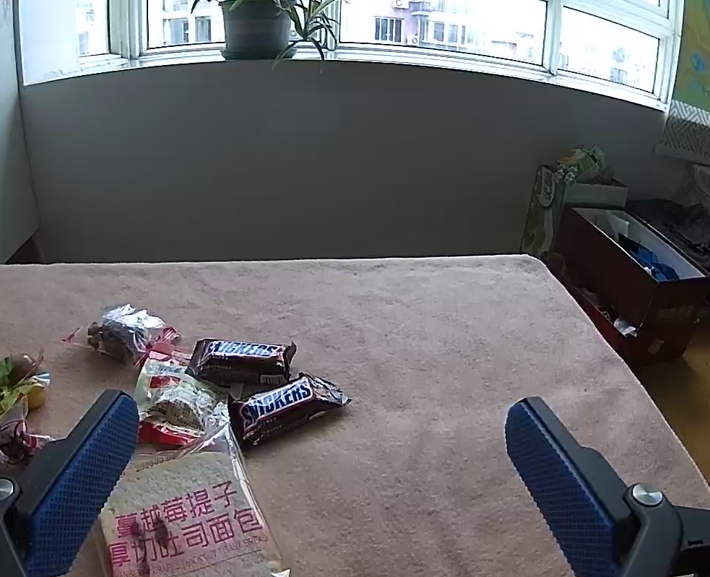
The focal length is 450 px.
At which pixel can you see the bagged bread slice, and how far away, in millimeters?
(194, 558), 152 millimeters

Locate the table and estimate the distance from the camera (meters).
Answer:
[461,334], 0.355 meters

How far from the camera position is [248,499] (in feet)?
0.586

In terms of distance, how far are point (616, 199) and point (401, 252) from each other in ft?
1.608

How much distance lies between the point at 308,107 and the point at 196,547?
0.733 meters

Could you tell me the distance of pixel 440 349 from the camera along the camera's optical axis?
33.8 centimetres

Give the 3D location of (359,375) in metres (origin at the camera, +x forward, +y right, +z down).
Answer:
(0.311, 0.004, 0.062)

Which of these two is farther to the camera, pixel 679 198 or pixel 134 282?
pixel 679 198

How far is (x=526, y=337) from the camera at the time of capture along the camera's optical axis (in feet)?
1.163

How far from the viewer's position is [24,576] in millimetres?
40

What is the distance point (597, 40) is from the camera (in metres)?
1.424

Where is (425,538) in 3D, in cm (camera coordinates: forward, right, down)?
(20.3, 3.9, 13.0)

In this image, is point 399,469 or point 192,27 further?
point 192,27

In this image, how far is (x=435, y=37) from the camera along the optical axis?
4.537 ft

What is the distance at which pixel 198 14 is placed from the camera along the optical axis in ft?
3.959

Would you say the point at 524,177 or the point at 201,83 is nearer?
the point at 201,83

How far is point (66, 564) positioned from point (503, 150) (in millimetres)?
928

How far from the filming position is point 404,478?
9.30 inches

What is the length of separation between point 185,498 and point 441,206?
80.4 centimetres
